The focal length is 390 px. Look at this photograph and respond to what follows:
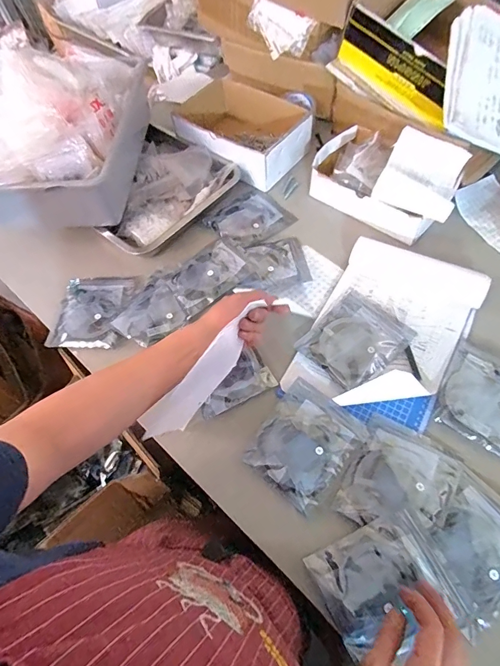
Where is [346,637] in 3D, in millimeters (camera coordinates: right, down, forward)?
(108, 340, 432)

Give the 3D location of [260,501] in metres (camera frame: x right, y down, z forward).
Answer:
(0.014, 0.225, 0.516)

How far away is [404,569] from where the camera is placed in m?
0.457

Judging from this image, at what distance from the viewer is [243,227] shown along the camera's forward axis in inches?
29.51

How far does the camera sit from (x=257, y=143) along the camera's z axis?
889mm

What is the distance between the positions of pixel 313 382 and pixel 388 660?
0.329m

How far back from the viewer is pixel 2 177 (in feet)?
2.043

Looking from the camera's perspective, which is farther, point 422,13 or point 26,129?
point 422,13

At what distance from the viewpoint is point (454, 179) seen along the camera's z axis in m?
0.684

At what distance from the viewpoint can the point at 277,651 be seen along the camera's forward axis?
0.296 meters

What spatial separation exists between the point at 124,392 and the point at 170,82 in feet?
3.309

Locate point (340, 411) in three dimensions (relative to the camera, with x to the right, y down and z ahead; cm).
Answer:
(13.1, 11.5, 56.6)

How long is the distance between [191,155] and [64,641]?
0.799 metres

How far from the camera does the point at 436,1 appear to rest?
723 mm

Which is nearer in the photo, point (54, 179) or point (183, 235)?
point (54, 179)

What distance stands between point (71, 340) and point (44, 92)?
41.2cm

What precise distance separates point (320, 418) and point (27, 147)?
0.609 m

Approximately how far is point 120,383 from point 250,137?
27.44 inches

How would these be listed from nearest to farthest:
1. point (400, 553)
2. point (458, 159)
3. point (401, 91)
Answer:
point (400, 553)
point (458, 159)
point (401, 91)

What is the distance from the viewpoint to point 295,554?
48.5cm

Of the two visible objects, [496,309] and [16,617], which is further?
[496,309]

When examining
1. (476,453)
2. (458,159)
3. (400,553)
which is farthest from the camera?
(458,159)

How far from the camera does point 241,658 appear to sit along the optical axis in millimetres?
256
